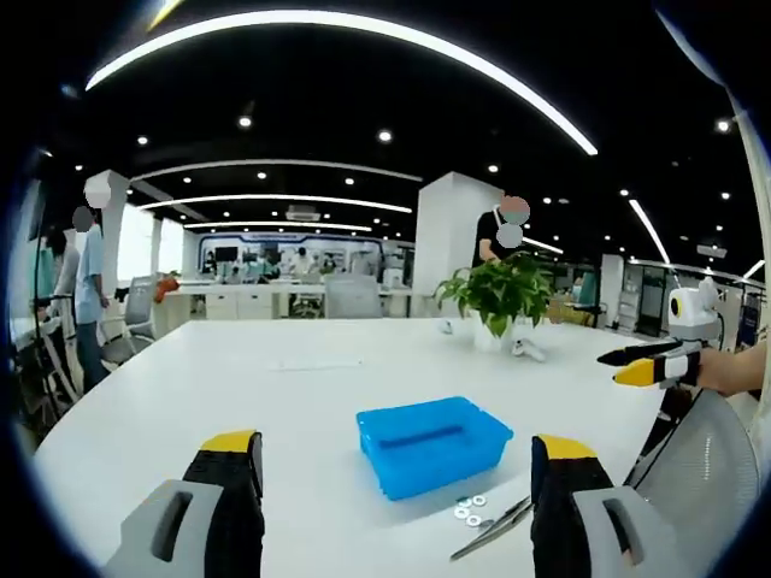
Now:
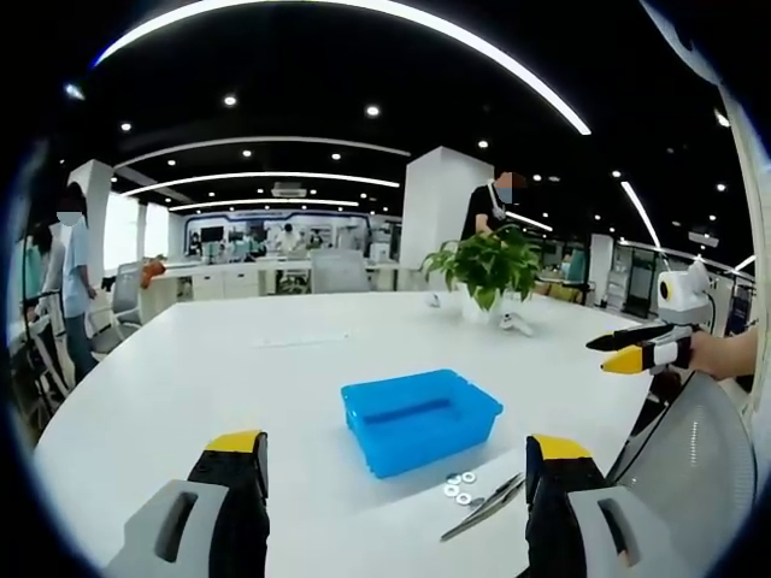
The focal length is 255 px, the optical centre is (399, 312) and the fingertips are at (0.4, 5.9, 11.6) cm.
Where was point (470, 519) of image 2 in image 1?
[480, 539]
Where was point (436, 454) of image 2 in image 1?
[448, 478]
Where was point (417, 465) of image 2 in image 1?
[429, 488]
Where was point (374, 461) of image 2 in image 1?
[387, 484]
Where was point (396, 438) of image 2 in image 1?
[410, 463]
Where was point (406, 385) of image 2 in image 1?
[420, 412]
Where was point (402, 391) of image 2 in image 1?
[417, 418]
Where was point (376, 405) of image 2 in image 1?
[391, 430]
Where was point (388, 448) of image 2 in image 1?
[402, 472]
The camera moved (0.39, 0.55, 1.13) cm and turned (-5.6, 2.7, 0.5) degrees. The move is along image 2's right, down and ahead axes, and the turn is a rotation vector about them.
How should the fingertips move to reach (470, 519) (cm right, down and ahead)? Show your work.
Match in image 1: (480, 539)
Lens distortion: too large to triangulate
Depth by eye ≈ 17.0 cm
Right of the camera ≈ 6.5 cm
Down from the camera ≈ 19.0 cm
From the fingertips = (right, down, depth) - fingertips = (6.5, 19.0, 17.0) - (0.4, 5.9, 11.6) = (6.1, 13.1, 5.4) cm
Between the fingers? no
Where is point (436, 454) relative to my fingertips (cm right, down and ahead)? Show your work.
Match in image 1: (448, 478)
Lens distortion: too large to triangulate
Depth by eye ≈ 24.5 cm
Right of the camera ≈ 4.1 cm
Down from the camera ≈ 15.5 cm
From the fingertips = (right, down, depth) - fingertips = (4.1, 15.5, 24.5) - (0.4, 5.9, 11.6) = (3.7, 9.6, 12.9) cm
Between the fingers? no
